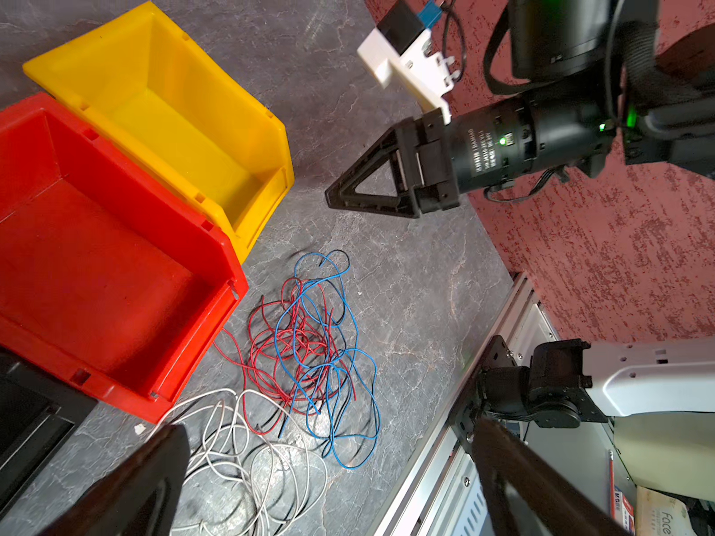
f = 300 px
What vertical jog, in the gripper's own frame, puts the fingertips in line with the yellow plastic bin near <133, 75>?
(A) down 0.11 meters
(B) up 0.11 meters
(B)
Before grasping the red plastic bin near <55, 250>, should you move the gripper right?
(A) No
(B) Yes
(A)
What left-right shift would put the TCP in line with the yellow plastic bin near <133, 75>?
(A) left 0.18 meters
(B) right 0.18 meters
(A)
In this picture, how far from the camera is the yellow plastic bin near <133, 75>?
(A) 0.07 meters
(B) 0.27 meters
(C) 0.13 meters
(B)
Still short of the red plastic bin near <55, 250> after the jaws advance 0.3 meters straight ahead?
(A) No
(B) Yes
(A)
